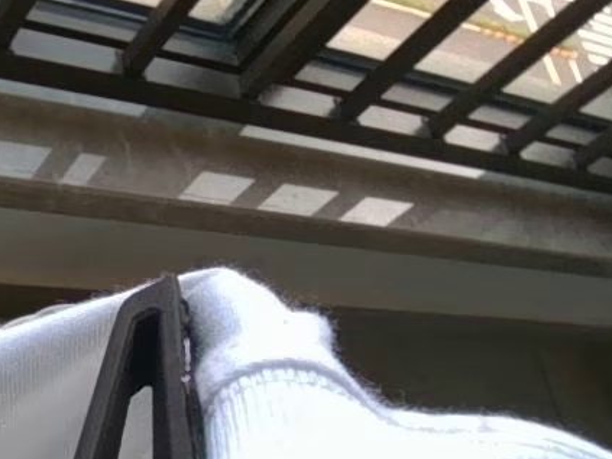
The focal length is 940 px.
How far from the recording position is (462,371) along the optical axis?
147.0 cm

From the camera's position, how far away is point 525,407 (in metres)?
1.521

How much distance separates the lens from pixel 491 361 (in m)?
1.522

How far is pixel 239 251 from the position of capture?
1.032 meters

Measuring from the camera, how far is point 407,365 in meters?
1.406

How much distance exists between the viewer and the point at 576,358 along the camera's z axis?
5.425ft
